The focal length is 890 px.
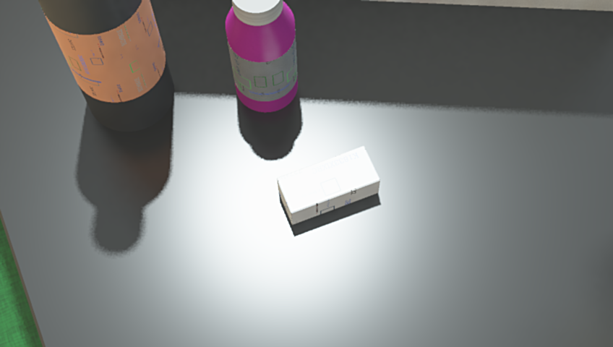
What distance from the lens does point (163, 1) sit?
0.651 metres

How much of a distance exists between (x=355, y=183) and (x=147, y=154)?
0.467 feet

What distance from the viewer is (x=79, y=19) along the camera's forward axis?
1.601 ft

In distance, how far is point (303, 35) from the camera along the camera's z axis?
636mm

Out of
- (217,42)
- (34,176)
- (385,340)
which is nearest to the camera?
(385,340)

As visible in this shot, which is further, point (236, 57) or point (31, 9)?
point (31, 9)

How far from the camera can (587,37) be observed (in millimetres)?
631

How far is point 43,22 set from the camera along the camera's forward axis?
2.116 ft

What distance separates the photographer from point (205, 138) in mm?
602

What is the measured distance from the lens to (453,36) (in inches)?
24.94

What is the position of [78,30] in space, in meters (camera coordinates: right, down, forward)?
(-0.127, -0.079, 0.498)

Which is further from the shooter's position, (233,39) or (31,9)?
(31,9)

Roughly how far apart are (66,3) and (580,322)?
1.154 ft

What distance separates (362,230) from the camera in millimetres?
571

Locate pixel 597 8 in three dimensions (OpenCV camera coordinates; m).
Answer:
(0.208, -0.118, 0.639)

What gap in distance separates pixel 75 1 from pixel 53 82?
158 millimetres

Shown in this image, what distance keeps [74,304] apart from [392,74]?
26.2cm
